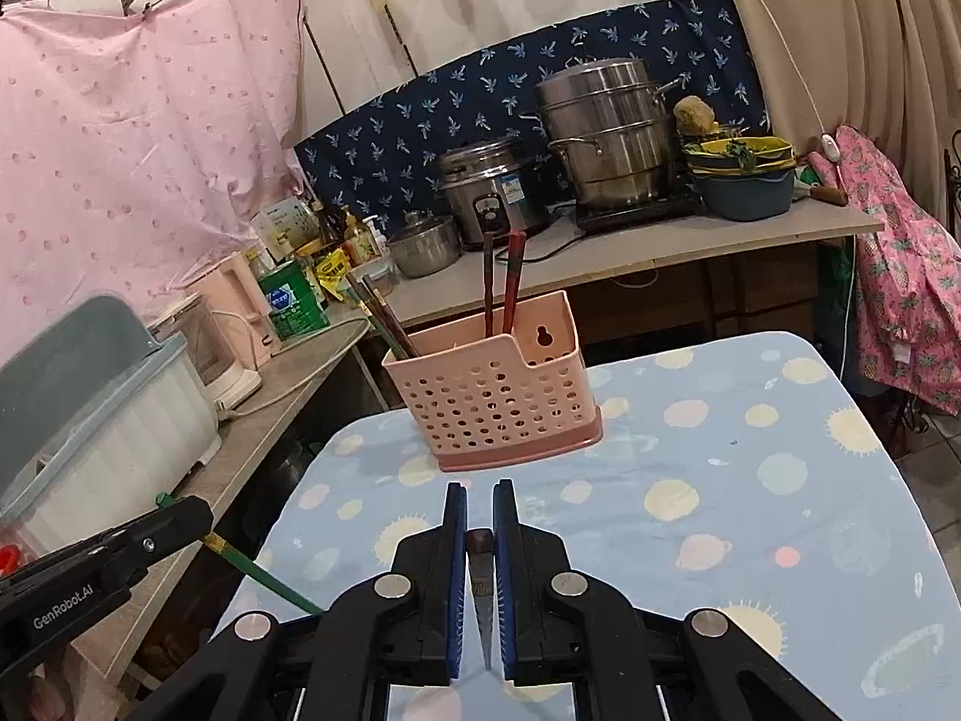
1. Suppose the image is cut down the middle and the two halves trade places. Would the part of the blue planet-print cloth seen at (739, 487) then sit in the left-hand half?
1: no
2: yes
2
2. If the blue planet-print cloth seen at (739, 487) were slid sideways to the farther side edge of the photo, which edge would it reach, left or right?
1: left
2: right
1
